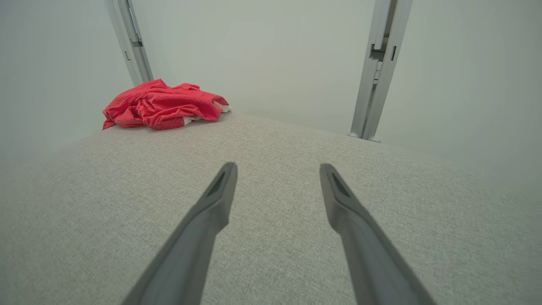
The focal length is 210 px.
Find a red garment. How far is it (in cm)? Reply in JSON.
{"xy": [155, 105], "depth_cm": 41.9}
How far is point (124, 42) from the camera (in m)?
0.862
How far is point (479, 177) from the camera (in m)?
0.288
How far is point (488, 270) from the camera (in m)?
0.174
